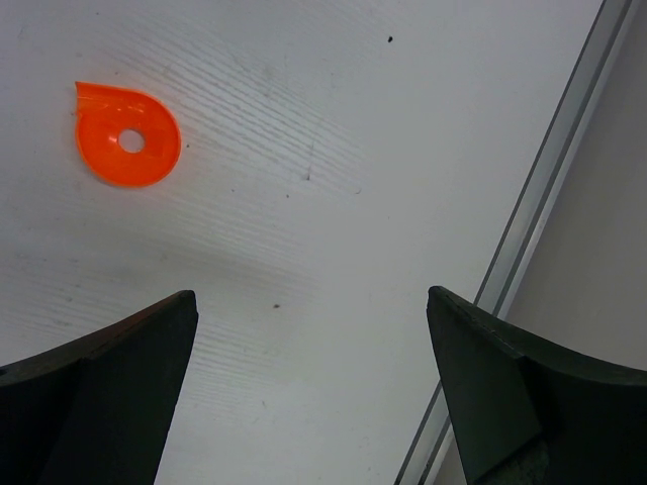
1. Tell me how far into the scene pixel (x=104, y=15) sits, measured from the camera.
Approximately 19.6 centimetres.
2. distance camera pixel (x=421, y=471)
Approximately 36.6 centimetres.
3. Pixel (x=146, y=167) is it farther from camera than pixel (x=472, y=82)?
No.
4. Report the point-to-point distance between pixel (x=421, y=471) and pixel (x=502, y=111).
Approximately 32.2 centimetres.
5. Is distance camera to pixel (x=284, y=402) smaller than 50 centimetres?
Yes.
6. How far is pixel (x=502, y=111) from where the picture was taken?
Approximately 30.5 centimetres.
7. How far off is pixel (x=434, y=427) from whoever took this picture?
Approximately 35.9 centimetres.
